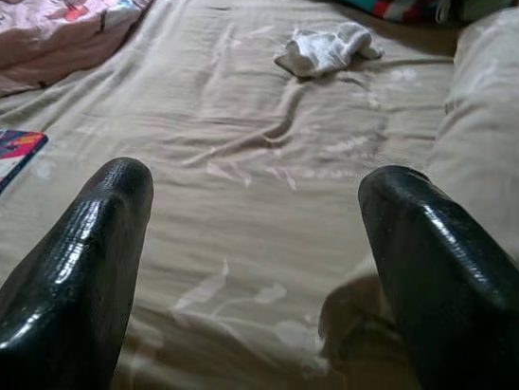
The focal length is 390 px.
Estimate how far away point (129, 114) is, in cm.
63.0
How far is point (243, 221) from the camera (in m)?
0.446
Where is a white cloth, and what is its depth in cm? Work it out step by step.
Location: (313, 53)
Edge pixels: (273, 58), (373, 43)
Size in the image = √((373 − 273)² + (58 − 43)²) = 101 px
Physical size ≈ 18.5 cm
Depth = focal length × physical size / size in the image = 390 × 18.5 / 101 = 71.4 cm
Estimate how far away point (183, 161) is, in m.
0.534
